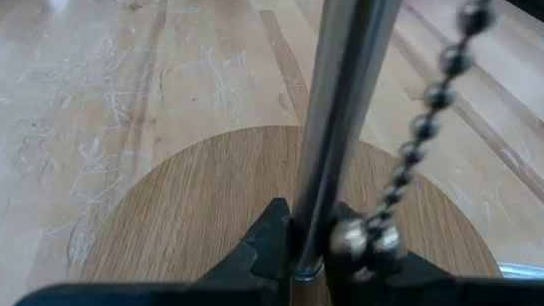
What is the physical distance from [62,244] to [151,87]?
126 mm

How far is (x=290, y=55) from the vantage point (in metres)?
0.277

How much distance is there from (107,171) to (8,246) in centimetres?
5.4

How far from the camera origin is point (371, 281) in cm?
6.1

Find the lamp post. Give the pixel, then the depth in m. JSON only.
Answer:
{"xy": [334, 131], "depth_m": 0.071}

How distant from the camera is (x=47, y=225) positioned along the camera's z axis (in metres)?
0.152

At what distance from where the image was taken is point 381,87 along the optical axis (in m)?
0.249

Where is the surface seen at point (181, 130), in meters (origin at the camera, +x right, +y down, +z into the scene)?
(-0.057, -0.014, 0.203)

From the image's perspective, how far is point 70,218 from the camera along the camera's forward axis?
155 millimetres

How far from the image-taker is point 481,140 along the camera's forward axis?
8.20 inches

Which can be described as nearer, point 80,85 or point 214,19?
point 80,85

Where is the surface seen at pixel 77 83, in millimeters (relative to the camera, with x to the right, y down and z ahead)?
(-140, -50, 235)

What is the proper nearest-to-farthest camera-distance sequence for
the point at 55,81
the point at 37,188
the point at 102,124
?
the point at 37,188, the point at 102,124, the point at 55,81

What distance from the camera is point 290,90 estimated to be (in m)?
0.239

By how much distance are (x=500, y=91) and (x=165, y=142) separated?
0.260m

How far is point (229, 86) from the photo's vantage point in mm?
240

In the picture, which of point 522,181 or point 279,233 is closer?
point 279,233

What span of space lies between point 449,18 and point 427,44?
86 mm
